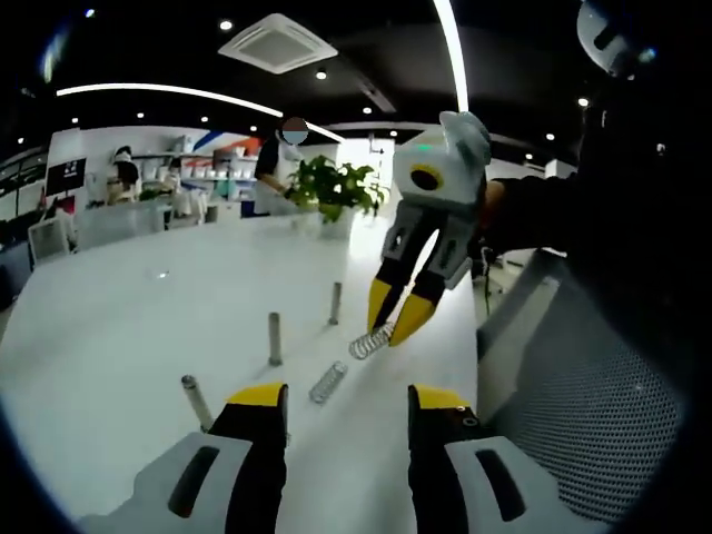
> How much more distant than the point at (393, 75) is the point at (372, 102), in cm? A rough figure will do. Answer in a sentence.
It's 101 cm farther away.
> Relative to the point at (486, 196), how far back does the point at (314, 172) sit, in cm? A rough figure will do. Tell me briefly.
Roughly 65 cm.
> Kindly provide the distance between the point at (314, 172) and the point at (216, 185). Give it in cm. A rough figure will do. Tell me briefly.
approx 387 cm
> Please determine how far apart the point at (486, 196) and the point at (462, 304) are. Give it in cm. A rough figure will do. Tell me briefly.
Straight line: 29 cm.
